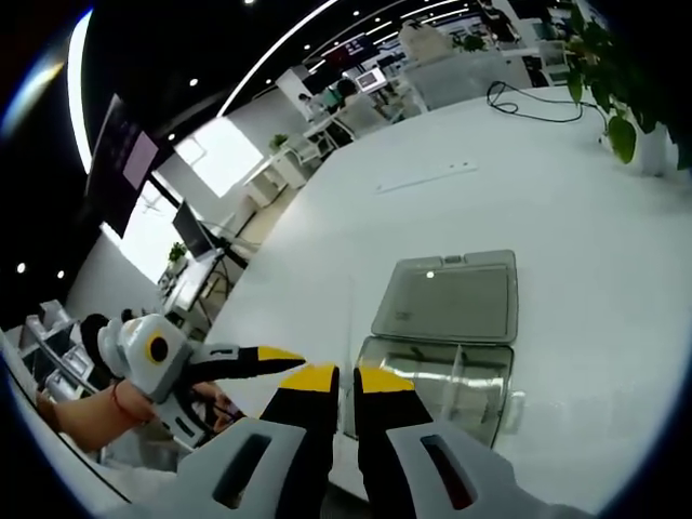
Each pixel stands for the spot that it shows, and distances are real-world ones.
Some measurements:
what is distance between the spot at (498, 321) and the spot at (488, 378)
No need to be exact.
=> 6 centimeters
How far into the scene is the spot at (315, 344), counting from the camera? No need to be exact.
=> 35 centimeters
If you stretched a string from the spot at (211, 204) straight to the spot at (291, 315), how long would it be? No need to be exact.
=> 484 centimeters
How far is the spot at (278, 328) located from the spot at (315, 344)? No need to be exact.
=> 12 centimeters
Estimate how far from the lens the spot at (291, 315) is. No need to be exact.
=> 44 centimeters
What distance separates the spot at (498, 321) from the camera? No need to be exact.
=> 18 centimeters
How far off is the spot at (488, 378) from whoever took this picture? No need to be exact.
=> 18 centimeters
